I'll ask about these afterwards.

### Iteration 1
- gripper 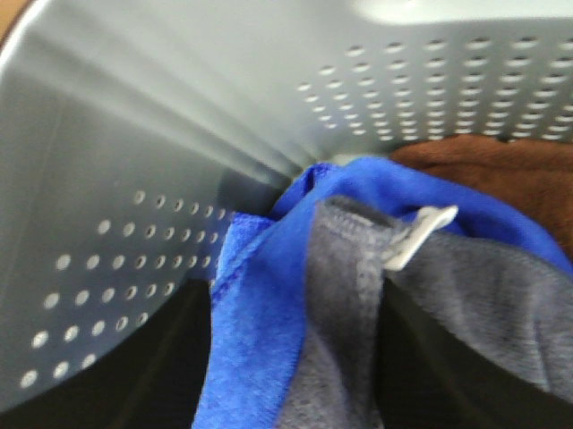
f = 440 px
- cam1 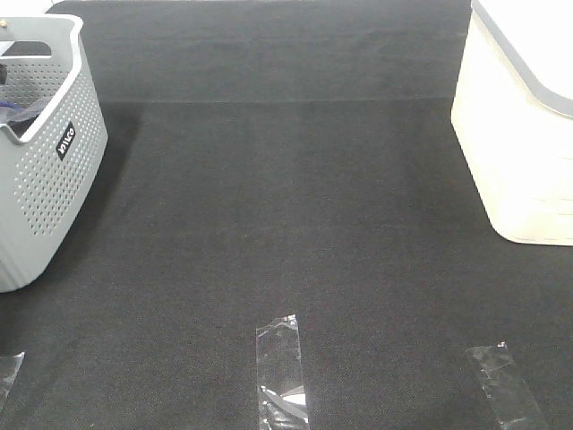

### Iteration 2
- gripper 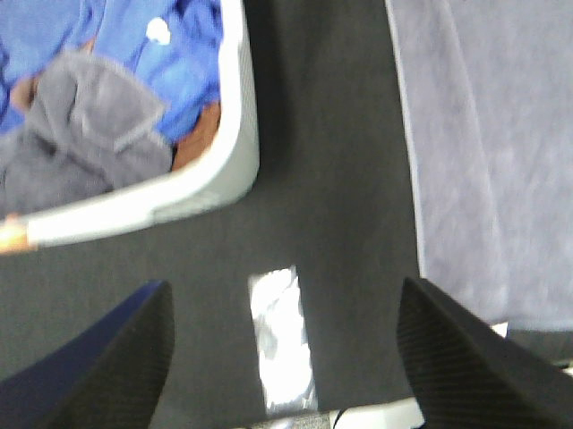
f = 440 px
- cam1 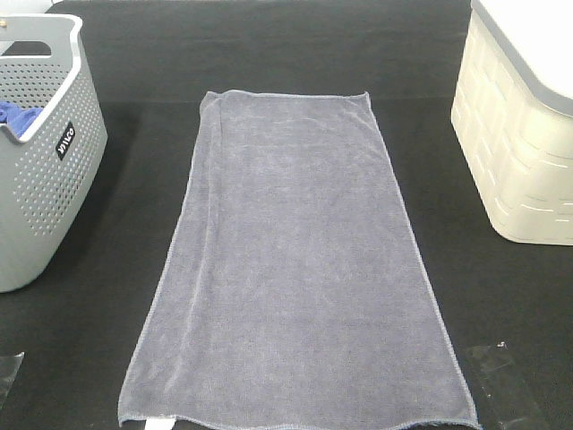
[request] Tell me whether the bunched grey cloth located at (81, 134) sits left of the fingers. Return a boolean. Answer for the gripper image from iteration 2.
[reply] true
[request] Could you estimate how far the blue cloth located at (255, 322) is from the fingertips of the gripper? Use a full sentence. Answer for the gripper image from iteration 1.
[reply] Distance from the claw tips to the blue cloth located at (255, 322) is estimated at 0.03 metres.
